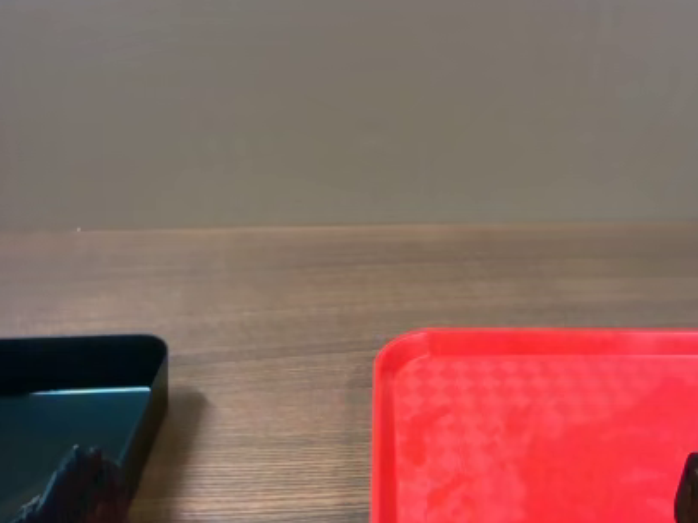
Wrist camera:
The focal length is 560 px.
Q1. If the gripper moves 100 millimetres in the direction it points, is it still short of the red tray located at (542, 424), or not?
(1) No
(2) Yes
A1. (2) Yes

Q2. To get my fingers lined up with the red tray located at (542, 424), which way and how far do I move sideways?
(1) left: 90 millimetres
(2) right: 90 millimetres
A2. (2) right: 90 millimetres

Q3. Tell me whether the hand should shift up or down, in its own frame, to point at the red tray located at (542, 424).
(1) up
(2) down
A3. (2) down

